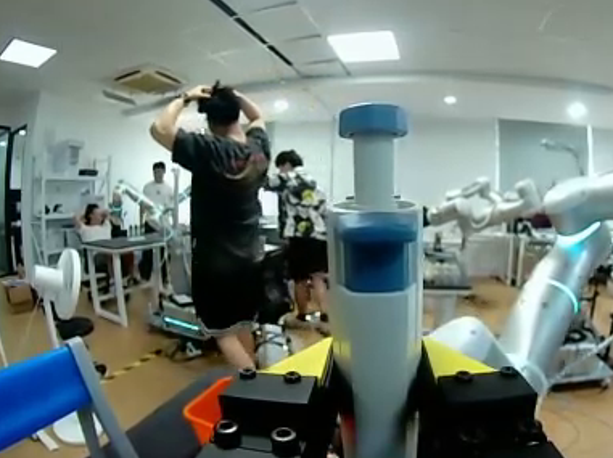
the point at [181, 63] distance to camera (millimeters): 3250
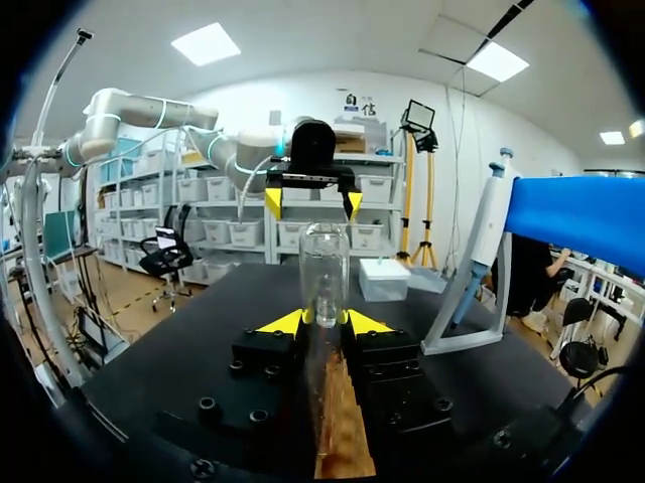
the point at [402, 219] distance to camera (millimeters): 1702
